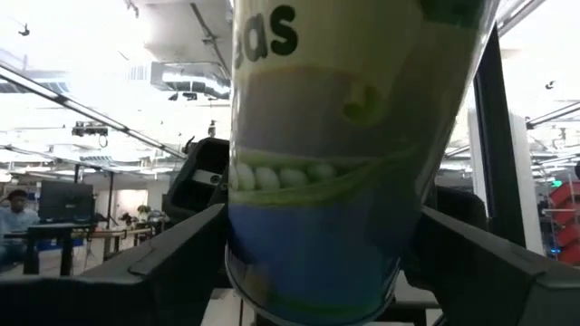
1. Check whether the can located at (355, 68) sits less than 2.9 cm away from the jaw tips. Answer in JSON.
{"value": false}
